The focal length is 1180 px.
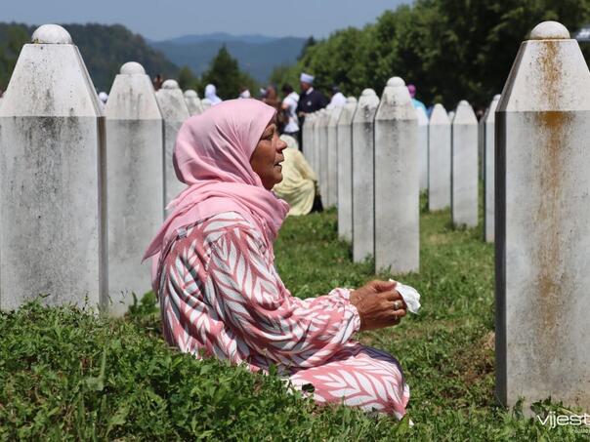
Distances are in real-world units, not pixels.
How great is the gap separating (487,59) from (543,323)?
45818mm

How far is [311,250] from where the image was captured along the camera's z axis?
1463 cm

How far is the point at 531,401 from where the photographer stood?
5.90m

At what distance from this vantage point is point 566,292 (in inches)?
229

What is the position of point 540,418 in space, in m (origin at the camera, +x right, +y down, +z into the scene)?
(1.21, 0.97, 5.81)

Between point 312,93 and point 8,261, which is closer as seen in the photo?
point 8,261

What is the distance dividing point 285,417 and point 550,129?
7.44ft

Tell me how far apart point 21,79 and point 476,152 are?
10.5 meters

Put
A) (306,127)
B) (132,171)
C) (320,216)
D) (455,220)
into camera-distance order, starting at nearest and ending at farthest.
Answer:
(132,171) → (455,220) → (320,216) → (306,127)

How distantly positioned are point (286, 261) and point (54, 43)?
6793 mm

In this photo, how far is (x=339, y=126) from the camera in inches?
618

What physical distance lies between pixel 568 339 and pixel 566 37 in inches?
58.9

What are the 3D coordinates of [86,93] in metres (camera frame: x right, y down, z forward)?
(-1.13, -0.69, 6.42)

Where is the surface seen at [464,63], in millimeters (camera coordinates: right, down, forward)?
(7486, -6947, 52219)

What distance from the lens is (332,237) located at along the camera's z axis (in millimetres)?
15914

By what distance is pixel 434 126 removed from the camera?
17.9 m

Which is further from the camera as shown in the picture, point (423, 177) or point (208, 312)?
point (423, 177)

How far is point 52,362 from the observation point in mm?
4516

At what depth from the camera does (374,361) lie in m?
5.12

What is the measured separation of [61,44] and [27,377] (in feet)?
8.53

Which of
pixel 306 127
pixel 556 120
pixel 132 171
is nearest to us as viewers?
pixel 556 120

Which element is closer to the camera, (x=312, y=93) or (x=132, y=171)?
(x=132, y=171)

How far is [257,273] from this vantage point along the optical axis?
15.5ft
